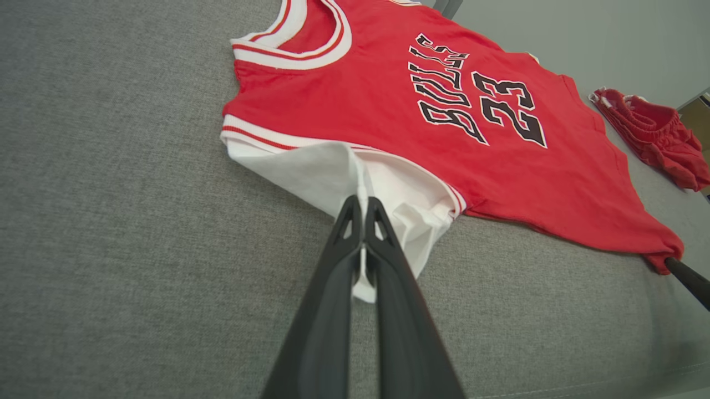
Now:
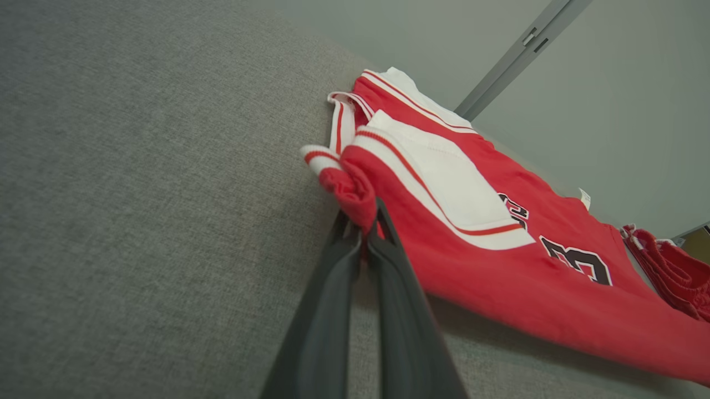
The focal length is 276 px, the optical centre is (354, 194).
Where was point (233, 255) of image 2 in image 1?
[217, 105]
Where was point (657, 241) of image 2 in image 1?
[625, 98]
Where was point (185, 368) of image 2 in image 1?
[198, 166]
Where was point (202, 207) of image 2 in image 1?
[187, 77]
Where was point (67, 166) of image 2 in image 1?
[84, 59]
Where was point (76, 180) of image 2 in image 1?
[93, 67]
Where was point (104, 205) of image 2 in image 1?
[117, 80]
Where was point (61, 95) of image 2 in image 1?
[63, 17]
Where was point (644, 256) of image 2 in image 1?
[613, 113]
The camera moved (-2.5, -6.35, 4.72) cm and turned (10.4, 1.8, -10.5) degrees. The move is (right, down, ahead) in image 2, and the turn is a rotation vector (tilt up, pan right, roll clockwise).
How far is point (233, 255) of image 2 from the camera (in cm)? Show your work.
Match in image 1: (217, 105)
Lens distortion: small
Corrected for the turn = (217, 105) rotated by (-10.4, -1.8, 10.5) degrees = (227, 134)
Parallax in y = 134 - 255 = -121 px
Pixels from centre = 134 - 194 = -60 px
Depth = (focal length · move down - pixels from centre · move ahead) / parallax = (276 · (-6.35) - (-60) · 4.72) / (-121) = (-1752.6 - (-283.2)) / (-121) = -1469.4 / (-121) = 12.1 cm
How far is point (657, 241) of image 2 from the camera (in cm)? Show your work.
Match in image 1: (625, 98)
Lens distortion: too large to triangulate
Depth ≈ 36.9 cm
